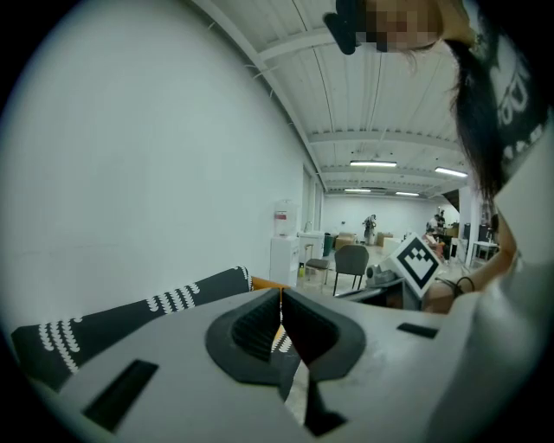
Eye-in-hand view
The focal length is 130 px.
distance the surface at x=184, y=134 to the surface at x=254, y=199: 0.83m.
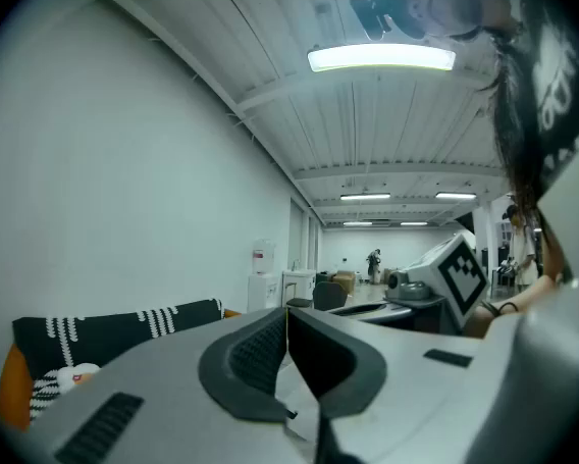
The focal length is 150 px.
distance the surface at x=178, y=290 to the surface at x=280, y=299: 2.07m.
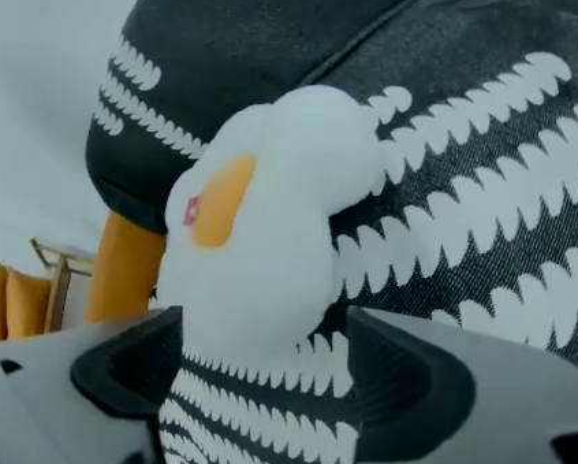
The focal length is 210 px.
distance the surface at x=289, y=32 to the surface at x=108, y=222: 0.56m.
